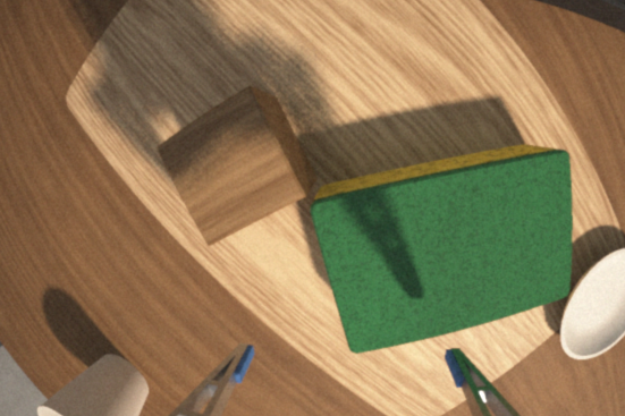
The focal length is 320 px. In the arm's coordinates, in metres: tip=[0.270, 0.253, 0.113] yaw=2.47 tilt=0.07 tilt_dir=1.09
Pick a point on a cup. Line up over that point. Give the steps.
Cup: pixel (96, 413)
Going straight down, the gripper lands at: (349, 321)
Error right in the picture: about -0.158 m
Error up in the picture: about -0.078 m
Picture right, in the arm's axes = (cos(yaw), sin(yaw)) = (cos(2.47), sin(2.47)) = (-0.783, 0.622)
Picture up, in the arm's axes = (-sin(yaw), cos(yaw)) = (-0.622, -0.783)
Move = error right * picture right + error up * picture up = -0.158 * (-0.783, 0.622) + (-0.078) * (-0.622, -0.783) = (0.172, -0.037) m
Target = tip + move = (0.270, 0.253) + (0.172, -0.037) = (0.442, 0.216) m
Length of the move = sqrt(0.172^2 + (-0.037)^2) = 0.176 m
Lined up before the move (within 0.02 m)? 0.176 >= 0.02, so no
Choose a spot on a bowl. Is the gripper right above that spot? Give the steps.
Bowl: pixel (605, 304)
Going straight down, the gripper lands at: (349, 321)
Error right in the picture: about 0.177 m
Error up in the picture: about -0.022 m (measured in the arm's xy plane; from this camera angle, the point appears above the landing spot)
Picture right, in the arm's axes = (cos(yaw), sin(yaw)) = (cos(2.47), sin(2.47)) = (-0.783, 0.622)
Picture up, in the arm's axes = (-sin(yaw), cos(yaw)) = (-0.622, -0.783)
Move = error right * picture right + error up * picture up = 0.177 * (-0.783, 0.622) + (-0.022) * (-0.622, -0.783) = (-0.125, 0.127) m
Target = tip + move = (0.270, 0.253) + (-0.125, 0.127) = (0.145, 0.380) m
Length of the move = sqrt((-0.125)^2 + 0.127^2) = 0.178 m
Lined up (within 0.02 m)? 0.178 >= 0.02, so no
